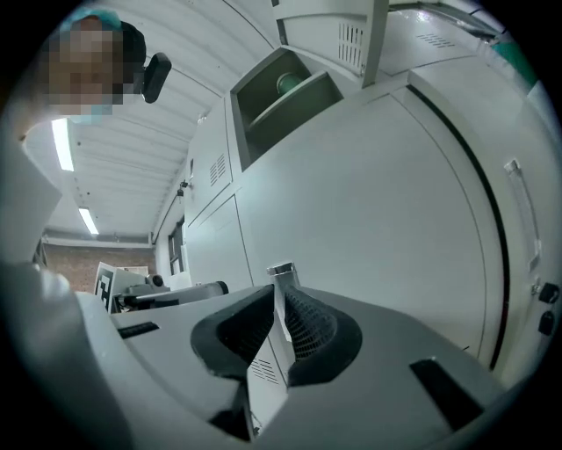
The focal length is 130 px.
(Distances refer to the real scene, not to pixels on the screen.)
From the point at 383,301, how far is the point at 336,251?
0.071 metres

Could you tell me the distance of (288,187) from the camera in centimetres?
17.6

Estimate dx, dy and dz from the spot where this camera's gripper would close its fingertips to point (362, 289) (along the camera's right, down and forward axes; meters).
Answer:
(0.090, 0.015, 0.009)

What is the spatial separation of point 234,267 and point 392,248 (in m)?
0.237

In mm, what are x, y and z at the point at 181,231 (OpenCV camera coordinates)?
(-2235, 196, 2557)

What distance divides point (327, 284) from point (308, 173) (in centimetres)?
13.4

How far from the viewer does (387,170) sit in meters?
0.109

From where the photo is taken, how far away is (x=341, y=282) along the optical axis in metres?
0.128

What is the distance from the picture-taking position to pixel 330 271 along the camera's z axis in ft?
0.447

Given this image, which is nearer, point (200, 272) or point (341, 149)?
point (341, 149)

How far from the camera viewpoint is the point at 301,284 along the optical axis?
15.3 centimetres

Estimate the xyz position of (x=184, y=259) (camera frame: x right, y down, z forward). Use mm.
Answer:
(-1984, 759, 2329)

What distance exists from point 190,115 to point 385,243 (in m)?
1.908

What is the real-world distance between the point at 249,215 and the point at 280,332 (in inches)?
7.33

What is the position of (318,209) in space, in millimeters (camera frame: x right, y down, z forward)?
(43, -15, 150)

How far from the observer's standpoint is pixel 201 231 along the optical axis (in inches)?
12.40

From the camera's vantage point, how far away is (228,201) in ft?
0.829

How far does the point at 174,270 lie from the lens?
8.919ft

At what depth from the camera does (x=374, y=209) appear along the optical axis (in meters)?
0.116

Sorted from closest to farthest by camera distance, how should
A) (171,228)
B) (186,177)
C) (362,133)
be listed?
(362,133), (186,177), (171,228)

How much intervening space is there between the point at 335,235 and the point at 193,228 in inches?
15.02

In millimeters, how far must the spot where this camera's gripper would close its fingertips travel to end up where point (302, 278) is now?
59

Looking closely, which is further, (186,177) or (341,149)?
(186,177)

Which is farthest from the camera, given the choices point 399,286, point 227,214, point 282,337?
point 227,214

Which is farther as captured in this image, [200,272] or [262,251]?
[200,272]

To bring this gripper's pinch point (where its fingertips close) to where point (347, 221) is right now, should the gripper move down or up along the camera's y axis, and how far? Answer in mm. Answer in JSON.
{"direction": "up", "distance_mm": 54}

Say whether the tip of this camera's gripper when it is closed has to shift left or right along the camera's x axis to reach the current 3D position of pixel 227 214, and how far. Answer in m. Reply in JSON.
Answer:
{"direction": "left", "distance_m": 0.098}
